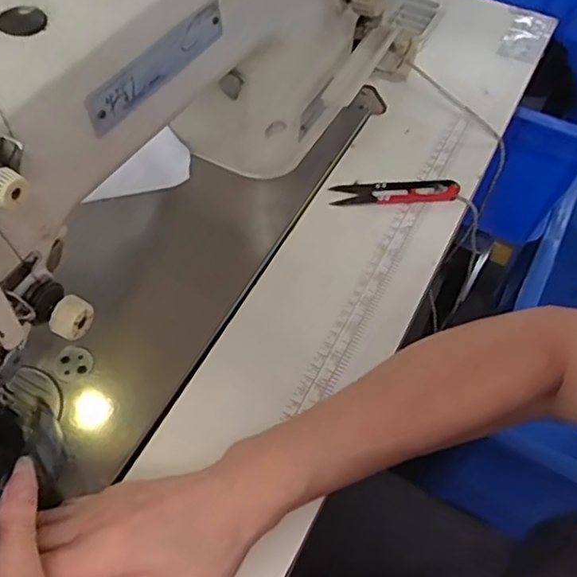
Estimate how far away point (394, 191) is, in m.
0.51
